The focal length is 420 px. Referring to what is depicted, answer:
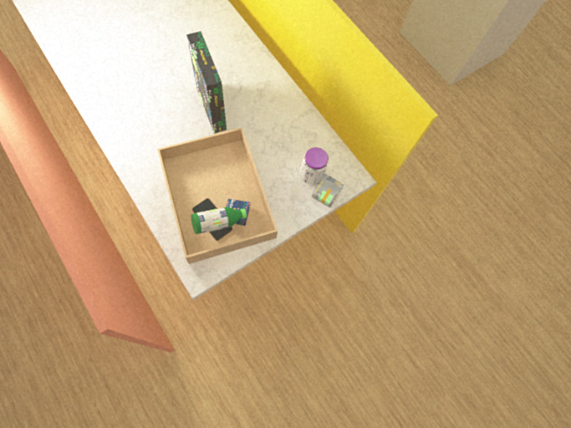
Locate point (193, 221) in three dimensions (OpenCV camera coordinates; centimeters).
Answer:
(-28.3, 2.2, 127.9)

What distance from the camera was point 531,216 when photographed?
2.257 m

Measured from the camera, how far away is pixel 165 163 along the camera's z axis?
4.821 ft

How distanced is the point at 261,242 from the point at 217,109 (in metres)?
0.468

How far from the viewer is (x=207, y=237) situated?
1.383 m

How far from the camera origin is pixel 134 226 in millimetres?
2073

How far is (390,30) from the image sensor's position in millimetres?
2651

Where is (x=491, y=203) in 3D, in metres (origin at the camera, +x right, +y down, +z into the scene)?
(1.093, -0.056, 2.266)

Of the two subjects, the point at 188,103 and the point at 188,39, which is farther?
the point at 188,103

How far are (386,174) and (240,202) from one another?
1.821 ft

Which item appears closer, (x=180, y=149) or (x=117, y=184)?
(x=180, y=149)

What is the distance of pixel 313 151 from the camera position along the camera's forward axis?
4.557 ft

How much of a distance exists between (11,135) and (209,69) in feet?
2.063

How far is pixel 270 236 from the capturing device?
53.86 inches

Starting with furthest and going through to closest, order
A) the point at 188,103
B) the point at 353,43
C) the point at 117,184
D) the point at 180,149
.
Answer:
the point at 117,184 > the point at 188,103 > the point at 180,149 > the point at 353,43

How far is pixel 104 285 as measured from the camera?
1.251 meters

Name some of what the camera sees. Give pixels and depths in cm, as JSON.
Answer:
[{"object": "jar", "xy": [313, 165], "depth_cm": 137.0}, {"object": "bottle", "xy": [216, 219], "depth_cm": 128.0}, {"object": "box", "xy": [207, 81], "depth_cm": 128.5}]

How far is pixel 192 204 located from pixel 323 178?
1.513 ft
